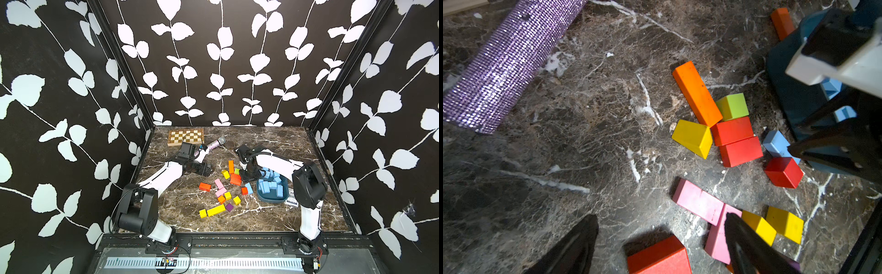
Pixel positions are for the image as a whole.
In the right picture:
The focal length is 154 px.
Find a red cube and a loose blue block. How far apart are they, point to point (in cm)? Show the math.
Red cube: pixel (784, 171), depth ~ 21.1 cm
Loose blue block: pixel (775, 143), depth ~ 23.2 cm
Offset across the image ~ 3.5 cm
Depth offset = 23.2 - 21.1 = 2.1 cm
Total distance = sqrt(offset across the image**2 + depth offset**2) = sqrt(3.5**2 + 2.1**2) = 4.1 cm
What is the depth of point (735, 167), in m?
0.224
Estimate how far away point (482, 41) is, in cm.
16.0
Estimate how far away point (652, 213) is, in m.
0.182
